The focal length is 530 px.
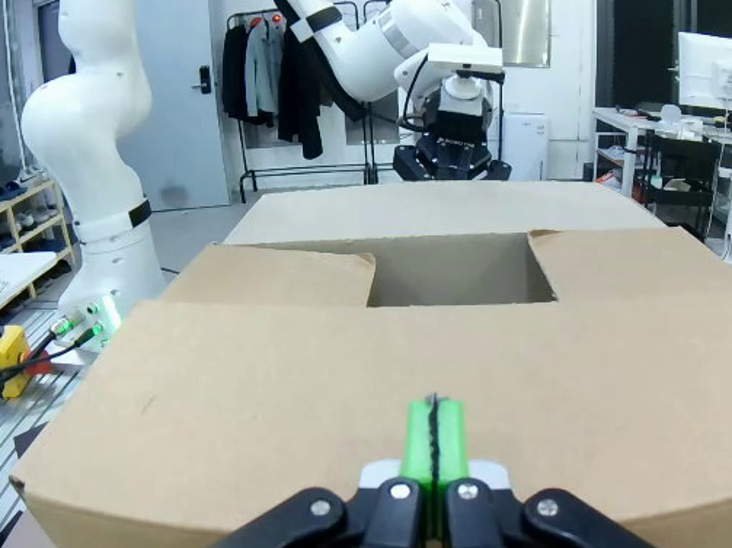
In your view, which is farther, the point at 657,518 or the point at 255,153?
the point at 255,153

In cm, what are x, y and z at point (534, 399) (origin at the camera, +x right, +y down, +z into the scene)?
(6.0, 4.5, 17.4)

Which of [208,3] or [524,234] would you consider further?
[208,3]

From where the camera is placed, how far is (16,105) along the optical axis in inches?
113.33

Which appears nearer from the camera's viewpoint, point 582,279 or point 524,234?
point 582,279

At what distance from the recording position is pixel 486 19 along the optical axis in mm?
3505

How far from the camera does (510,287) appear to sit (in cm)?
37.4

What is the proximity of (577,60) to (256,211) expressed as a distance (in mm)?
3972

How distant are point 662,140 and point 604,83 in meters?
1.74

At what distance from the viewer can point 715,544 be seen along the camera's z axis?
5.17 inches

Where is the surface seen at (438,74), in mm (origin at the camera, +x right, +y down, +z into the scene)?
(75, -214, 527)

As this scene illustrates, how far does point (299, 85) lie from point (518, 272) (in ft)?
11.65

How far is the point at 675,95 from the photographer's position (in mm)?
3709

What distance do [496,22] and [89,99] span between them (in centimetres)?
364.6

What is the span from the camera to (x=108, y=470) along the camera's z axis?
15.6 cm

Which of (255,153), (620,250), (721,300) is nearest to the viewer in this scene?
(721,300)

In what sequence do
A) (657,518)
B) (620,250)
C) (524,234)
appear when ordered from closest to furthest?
(657,518), (620,250), (524,234)

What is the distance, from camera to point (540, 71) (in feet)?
12.04

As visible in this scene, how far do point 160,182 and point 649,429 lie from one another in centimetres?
417.3

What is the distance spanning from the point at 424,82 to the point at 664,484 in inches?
19.33

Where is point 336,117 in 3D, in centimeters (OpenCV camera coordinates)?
(-23.3, -120.0, 385.4)

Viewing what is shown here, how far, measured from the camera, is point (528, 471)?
0.15 metres

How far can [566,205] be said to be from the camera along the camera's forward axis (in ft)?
1.32
